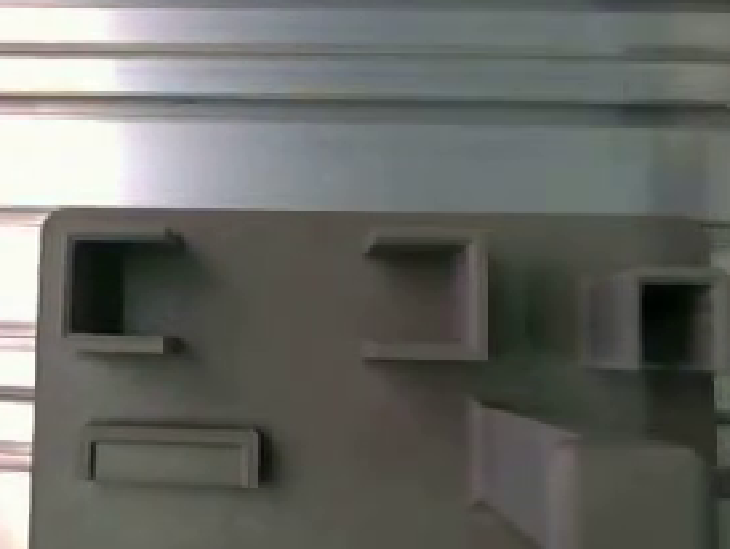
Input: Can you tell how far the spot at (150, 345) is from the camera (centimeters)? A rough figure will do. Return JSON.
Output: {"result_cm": 30}
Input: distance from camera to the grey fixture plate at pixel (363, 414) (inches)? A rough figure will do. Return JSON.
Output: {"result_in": 14}
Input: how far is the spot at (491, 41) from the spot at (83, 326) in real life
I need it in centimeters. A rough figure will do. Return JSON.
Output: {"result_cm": 16}
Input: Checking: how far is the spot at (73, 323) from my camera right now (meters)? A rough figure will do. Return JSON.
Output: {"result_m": 0.31}
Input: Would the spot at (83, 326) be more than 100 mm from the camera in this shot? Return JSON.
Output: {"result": true}
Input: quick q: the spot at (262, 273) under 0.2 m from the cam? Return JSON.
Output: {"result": false}
